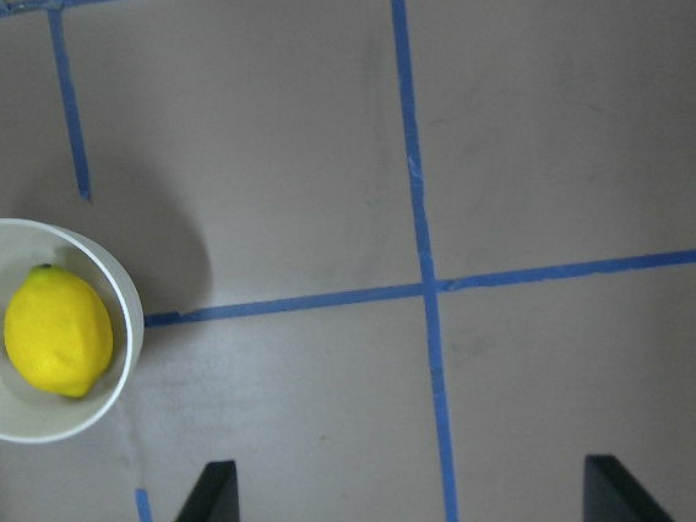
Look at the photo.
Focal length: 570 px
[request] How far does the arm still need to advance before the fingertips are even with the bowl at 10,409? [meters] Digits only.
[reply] 0.235
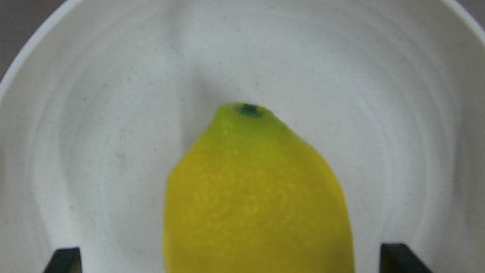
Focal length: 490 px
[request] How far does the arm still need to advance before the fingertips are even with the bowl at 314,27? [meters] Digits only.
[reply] 0.028
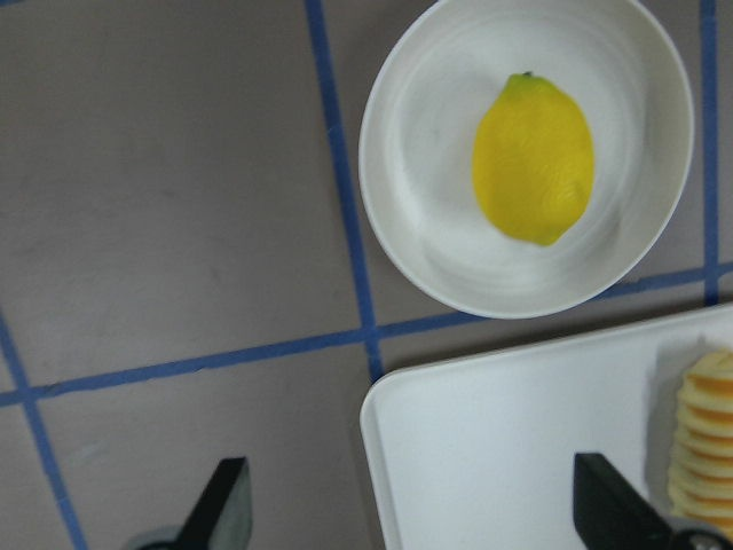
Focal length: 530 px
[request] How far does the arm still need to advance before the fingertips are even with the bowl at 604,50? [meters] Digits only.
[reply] 0.173
